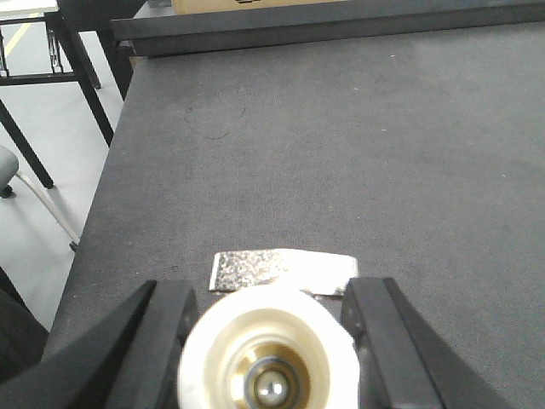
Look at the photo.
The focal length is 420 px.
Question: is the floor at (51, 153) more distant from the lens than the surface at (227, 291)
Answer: Yep.

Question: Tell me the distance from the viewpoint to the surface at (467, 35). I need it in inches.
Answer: 33.1 inches.

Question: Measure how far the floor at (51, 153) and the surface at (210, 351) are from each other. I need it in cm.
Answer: 206.4 centimetres.

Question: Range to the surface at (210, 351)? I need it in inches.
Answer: 3.9 inches.

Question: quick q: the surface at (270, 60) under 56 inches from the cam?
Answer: Yep.

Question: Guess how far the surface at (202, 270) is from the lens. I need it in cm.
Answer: 48.8 centimetres.

